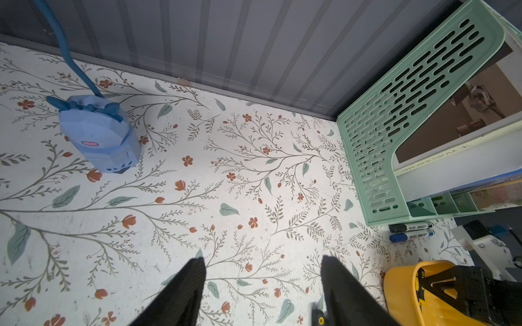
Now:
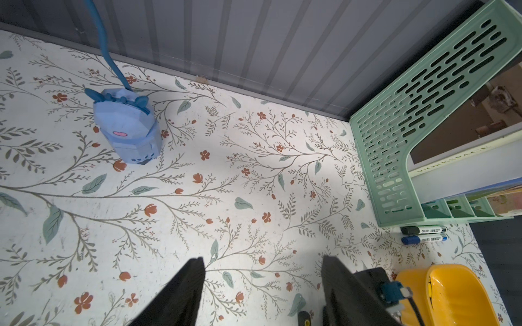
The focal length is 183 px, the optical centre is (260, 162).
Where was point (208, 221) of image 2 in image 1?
[191, 229]
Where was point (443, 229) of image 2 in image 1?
[429, 225]
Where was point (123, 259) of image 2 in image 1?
[99, 275]
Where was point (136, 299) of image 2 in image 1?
[114, 317]
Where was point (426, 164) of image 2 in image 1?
[411, 163]
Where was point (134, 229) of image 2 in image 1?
[112, 242]
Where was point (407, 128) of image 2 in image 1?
[392, 127]
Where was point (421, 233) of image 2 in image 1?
[408, 230]
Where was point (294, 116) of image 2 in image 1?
[280, 117]
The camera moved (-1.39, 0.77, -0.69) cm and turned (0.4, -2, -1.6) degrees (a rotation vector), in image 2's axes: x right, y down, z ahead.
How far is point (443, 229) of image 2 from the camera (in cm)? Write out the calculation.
Match in image 1: (429, 225)
Lens distortion: small
With the camera's turn undone = (429, 225) rotated by (-0.4, 2, 1.6) degrees = (440, 234)
Parallax in y = 234 - 229 = 5 px, too small to triangulate
Depth by eye ≈ 42.0 cm
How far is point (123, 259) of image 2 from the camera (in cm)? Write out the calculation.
Match in image 1: (99, 275)
Lens distortion: small, but non-square pixels can throw off triangulation
Depth by eye ≈ 21.7 cm
